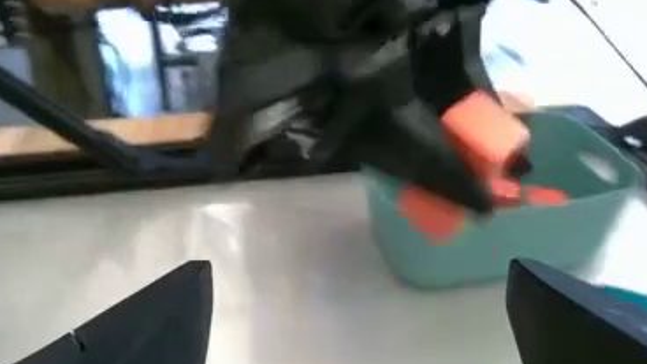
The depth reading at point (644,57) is 10 ft.
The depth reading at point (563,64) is 10 ft.
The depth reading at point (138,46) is 8 ft.
